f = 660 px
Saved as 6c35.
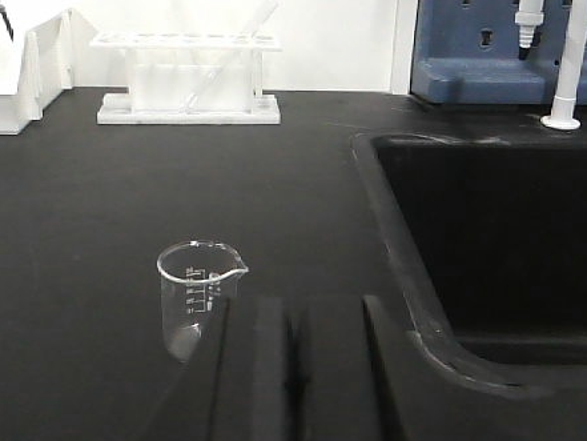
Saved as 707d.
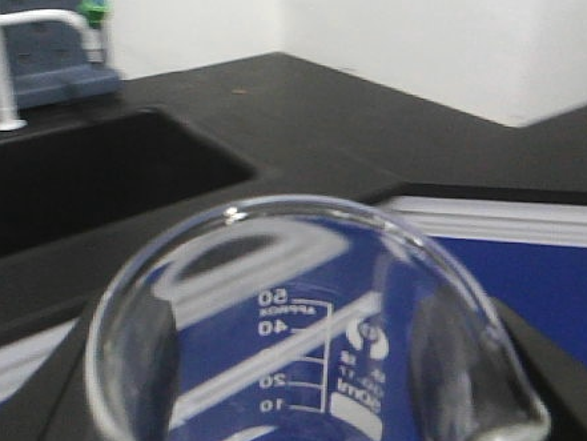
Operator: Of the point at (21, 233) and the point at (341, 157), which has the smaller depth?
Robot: the point at (341, 157)
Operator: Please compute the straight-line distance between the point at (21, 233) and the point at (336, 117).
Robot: ~614 millimeters
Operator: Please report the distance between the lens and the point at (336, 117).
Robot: ~1153 millimeters
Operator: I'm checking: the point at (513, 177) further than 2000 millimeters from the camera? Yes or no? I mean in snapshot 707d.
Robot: no
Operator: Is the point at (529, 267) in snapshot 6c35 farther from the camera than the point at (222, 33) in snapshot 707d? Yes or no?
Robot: no
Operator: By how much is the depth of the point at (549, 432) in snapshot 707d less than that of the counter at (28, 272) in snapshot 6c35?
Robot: 379 millimeters
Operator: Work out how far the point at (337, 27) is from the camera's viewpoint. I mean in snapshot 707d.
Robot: ~1399 millimeters
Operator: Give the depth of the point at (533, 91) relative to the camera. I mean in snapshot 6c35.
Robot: ~834 millimeters
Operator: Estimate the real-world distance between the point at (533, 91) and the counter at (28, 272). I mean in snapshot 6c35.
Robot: ~645 millimeters
